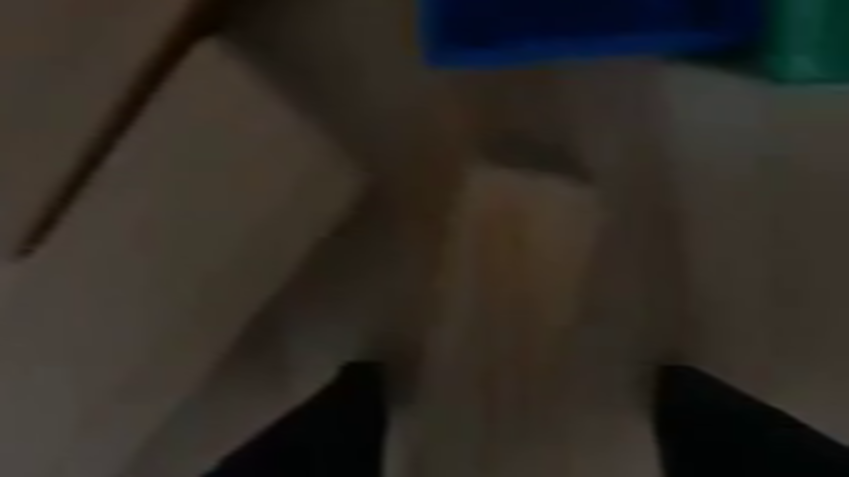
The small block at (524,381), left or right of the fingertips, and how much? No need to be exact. Left: 2 millimeters
